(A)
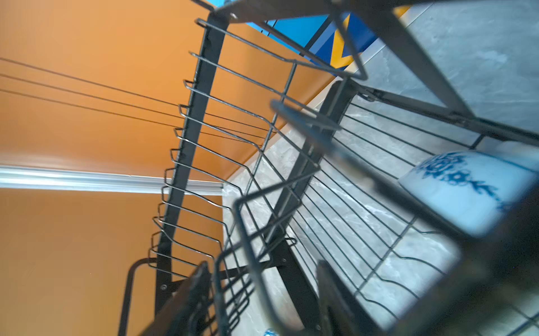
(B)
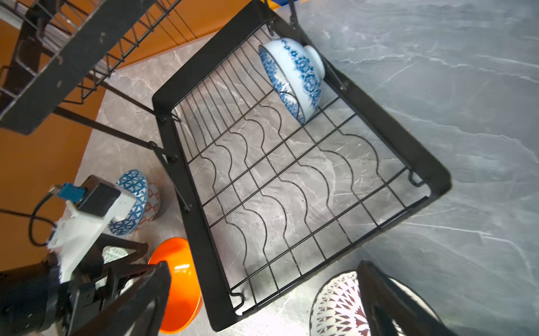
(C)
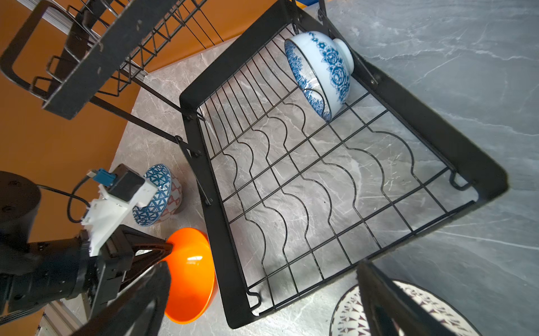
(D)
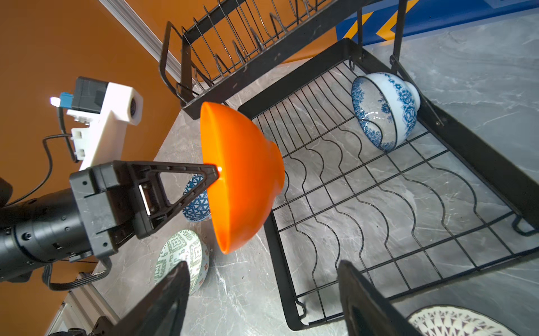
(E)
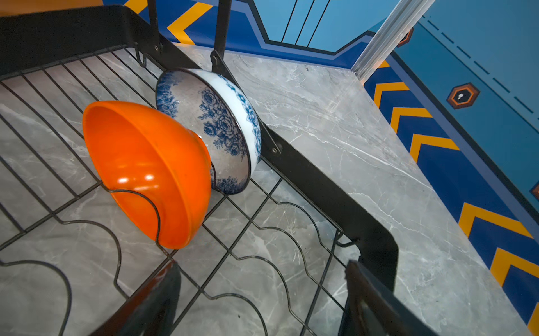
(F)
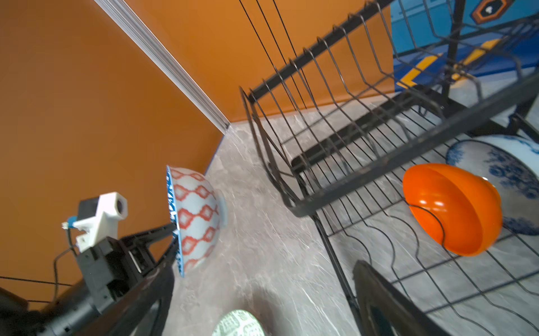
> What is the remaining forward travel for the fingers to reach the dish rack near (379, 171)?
5.5 cm
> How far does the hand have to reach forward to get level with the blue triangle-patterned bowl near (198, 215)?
7.7 cm
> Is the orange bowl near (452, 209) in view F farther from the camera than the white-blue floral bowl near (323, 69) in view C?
Yes
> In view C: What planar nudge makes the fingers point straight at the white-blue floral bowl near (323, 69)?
Right 7.0 cm and up 8.0 cm
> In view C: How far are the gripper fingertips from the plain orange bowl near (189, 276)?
26.9 cm
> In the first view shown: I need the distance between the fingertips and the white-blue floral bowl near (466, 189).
12.4 cm
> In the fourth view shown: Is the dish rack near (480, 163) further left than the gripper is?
No
